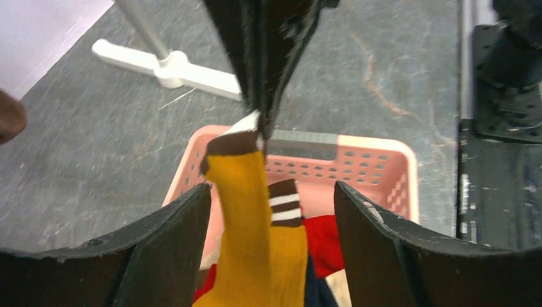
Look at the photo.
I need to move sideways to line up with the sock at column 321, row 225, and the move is 2 in to the right.
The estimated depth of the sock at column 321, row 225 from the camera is 11 in.
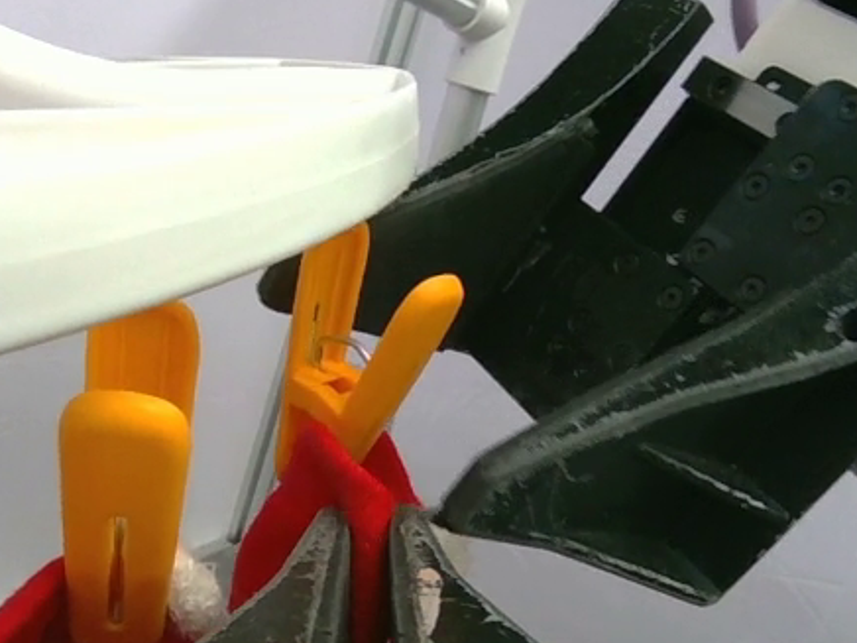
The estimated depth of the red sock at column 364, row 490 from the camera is 5 in.
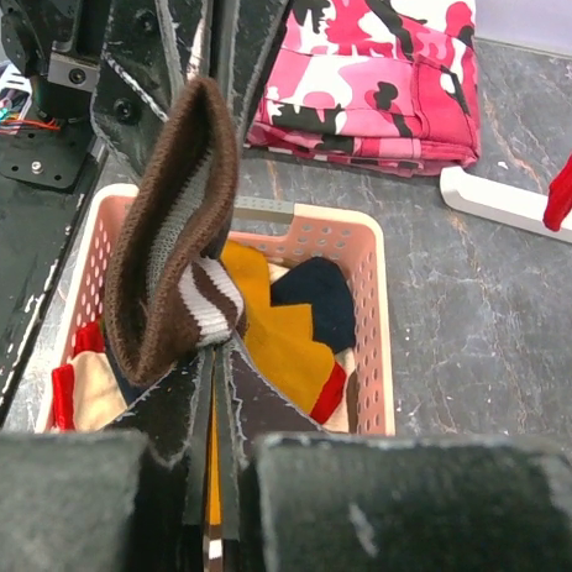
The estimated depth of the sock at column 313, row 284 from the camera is 16 in.
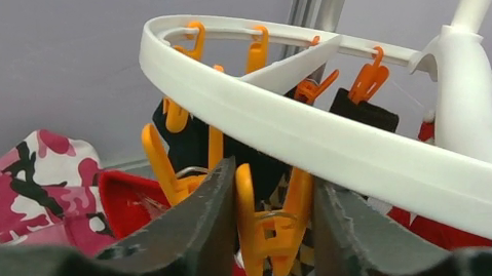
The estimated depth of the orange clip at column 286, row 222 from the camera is 5 in.
